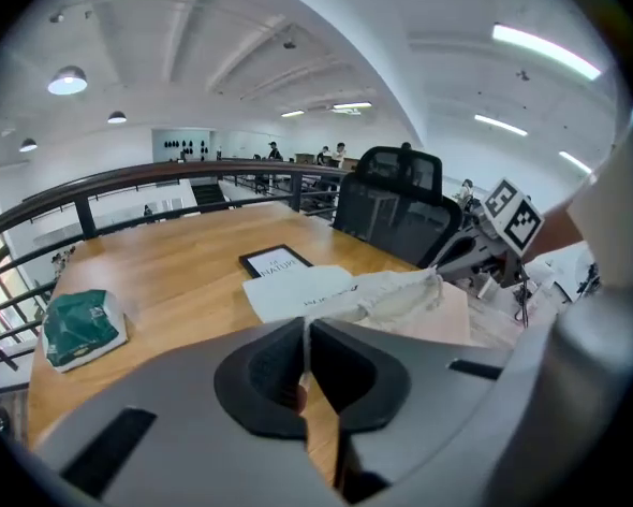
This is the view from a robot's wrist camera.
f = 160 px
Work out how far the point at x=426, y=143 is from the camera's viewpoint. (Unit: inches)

approx. 144.4 in

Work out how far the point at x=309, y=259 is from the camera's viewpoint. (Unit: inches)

approx. 18.9 in

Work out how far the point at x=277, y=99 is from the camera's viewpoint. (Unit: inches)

approx. 166.9 in

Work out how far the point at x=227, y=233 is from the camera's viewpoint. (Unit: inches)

approx. 20.6 in

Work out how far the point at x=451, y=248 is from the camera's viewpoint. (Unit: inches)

approx. 10.2 in

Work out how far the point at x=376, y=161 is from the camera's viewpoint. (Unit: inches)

approx. 22.3 in

